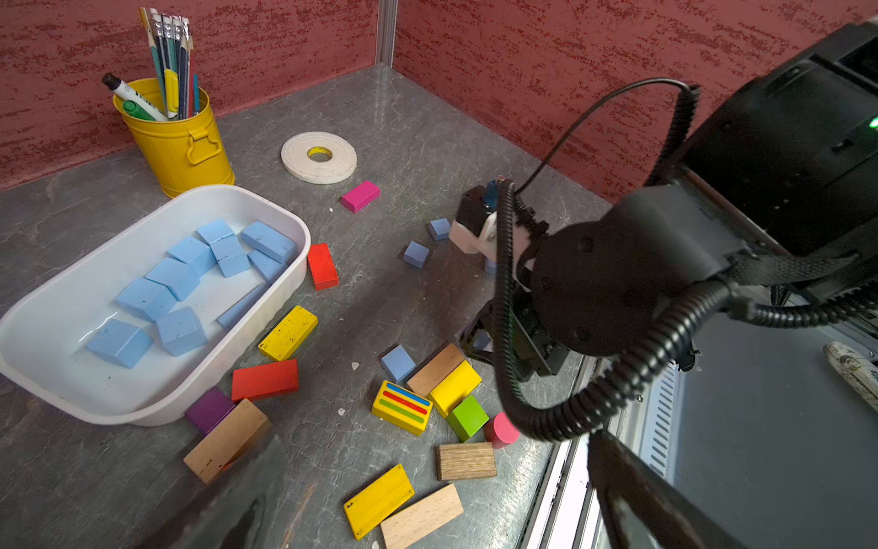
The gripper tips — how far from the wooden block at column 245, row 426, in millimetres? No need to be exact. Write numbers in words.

Two hundred sixty-four millimetres

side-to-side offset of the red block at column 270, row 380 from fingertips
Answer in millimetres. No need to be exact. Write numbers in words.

One hundred seventy millimetres to the left

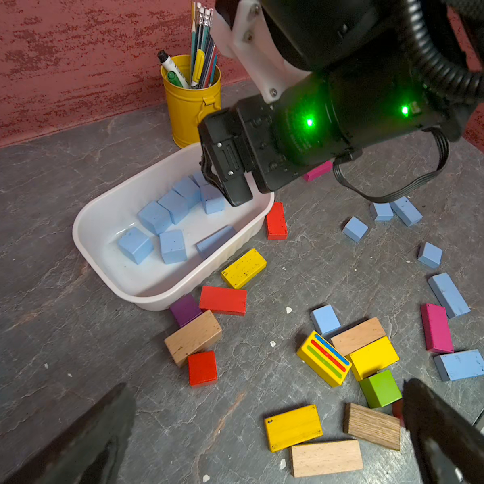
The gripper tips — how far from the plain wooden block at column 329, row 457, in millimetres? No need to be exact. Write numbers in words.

Two hundred fifty-nine millimetres

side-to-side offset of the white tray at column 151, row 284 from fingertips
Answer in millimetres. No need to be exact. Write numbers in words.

One hundred fifty-six millimetres to the left

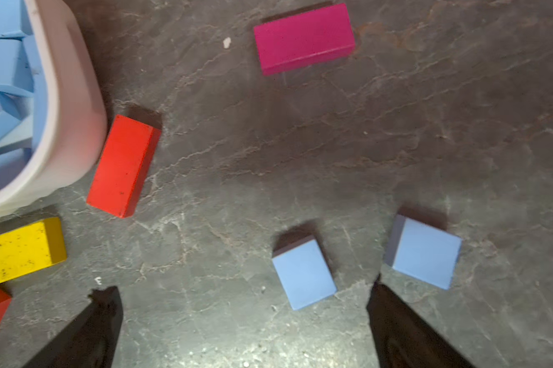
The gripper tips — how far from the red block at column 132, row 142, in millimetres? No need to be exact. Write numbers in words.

One hundred thirty millimetres

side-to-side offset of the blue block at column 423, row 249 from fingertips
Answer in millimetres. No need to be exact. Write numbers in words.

One hundred one millimetres to the right

